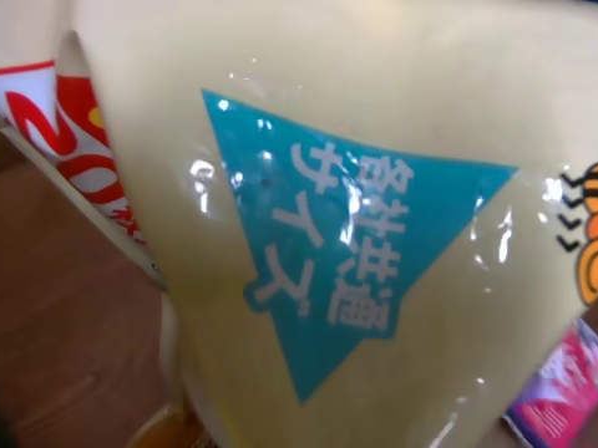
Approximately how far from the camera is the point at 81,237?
0.473 m

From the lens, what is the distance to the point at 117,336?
1.459ft

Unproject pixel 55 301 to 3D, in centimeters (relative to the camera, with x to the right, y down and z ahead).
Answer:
(-26.5, 8.5, 45.5)

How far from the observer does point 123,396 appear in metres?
0.430

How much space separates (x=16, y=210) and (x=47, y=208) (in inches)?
1.36

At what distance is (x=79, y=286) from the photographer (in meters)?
0.459

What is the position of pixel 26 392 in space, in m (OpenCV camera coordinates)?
(-0.281, 0.175, 0.432)

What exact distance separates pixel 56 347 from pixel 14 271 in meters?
0.099

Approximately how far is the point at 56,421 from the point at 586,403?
0.530 meters

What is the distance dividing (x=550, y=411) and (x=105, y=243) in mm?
498

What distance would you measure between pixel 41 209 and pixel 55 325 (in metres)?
0.134

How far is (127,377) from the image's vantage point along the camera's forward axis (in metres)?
0.434

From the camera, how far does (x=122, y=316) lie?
0.450 metres

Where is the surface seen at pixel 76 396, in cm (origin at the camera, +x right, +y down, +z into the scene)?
(-23.0, 17.9, 43.1)

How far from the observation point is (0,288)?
460mm

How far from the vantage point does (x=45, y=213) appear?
0.480m

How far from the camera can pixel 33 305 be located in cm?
45.5
